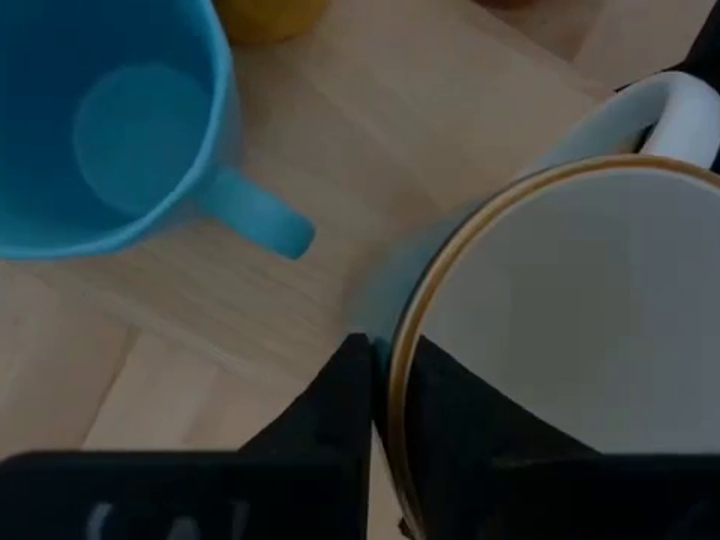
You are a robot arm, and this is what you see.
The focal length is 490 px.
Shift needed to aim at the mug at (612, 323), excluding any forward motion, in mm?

Right by 57 millimetres, up by 2 millimetres

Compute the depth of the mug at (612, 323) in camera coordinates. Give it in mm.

Roughly 122 millimetres

